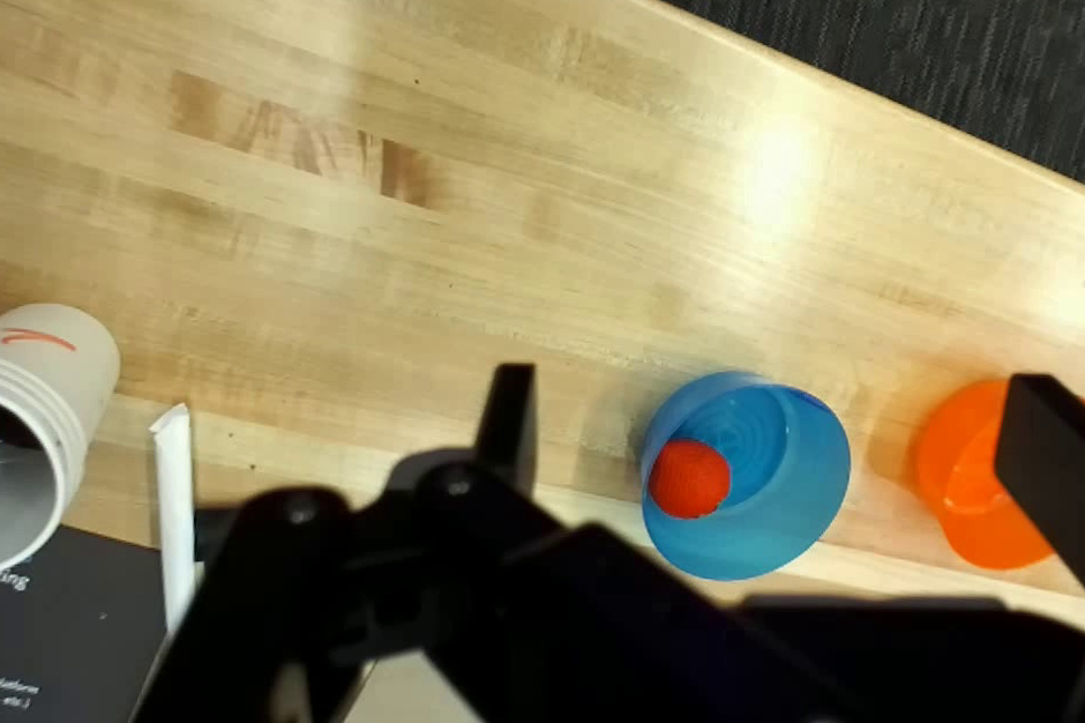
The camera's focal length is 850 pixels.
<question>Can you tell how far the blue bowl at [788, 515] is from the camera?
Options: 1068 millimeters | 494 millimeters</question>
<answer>494 millimeters</answer>
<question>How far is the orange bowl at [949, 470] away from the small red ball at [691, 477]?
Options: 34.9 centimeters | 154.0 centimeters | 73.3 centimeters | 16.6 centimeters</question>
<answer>16.6 centimeters</answer>
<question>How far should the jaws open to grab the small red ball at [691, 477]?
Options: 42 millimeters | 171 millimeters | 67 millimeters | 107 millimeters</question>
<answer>42 millimeters</answer>
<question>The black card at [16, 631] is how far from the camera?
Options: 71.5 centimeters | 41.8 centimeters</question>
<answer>41.8 centimeters</answer>
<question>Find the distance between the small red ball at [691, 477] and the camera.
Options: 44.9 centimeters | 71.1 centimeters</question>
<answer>44.9 centimeters</answer>
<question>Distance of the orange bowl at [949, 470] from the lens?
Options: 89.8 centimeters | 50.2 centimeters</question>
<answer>50.2 centimeters</answer>
